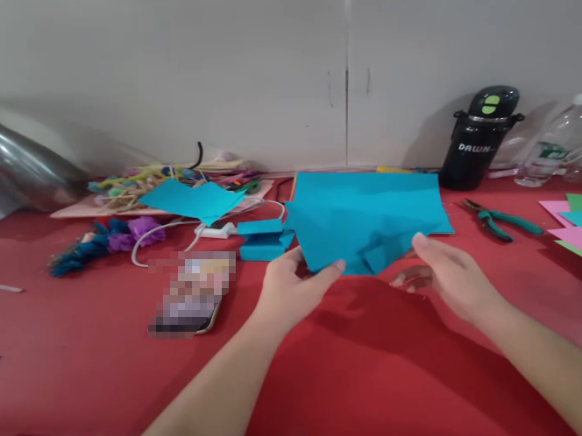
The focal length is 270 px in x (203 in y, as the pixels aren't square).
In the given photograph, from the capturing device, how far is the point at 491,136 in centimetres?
44.8

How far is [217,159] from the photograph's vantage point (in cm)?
67.0

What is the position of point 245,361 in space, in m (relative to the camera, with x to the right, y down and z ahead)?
(-0.040, 0.168, 0.234)

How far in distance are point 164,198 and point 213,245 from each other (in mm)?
171

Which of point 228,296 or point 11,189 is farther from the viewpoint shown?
point 11,189

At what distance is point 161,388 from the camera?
28.7 cm

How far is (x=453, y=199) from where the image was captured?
50.9cm

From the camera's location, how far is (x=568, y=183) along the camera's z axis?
50.3 centimetres

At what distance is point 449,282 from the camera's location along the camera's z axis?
0.238 meters

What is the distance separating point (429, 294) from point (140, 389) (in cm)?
35.4

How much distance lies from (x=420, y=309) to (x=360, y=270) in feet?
0.336

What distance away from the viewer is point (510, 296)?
0.313 m

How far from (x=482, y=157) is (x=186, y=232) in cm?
58.8

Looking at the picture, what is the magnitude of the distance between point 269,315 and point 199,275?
0.184m

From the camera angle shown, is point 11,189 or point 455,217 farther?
point 11,189

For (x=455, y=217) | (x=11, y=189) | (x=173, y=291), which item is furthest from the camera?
(x=11, y=189)

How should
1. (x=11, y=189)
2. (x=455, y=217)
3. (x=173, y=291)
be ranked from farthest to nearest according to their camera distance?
(x=11, y=189)
(x=455, y=217)
(x=173, y=291)

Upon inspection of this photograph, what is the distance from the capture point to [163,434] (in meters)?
0.208

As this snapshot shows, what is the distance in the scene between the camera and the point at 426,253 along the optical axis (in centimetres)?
24.6

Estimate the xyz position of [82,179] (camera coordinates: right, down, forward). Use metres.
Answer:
(-0.467, -0.113, 0.714)

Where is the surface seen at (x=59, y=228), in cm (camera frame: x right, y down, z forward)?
(-44.3, 3.0, 60.2)

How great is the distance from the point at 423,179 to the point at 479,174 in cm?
10.9
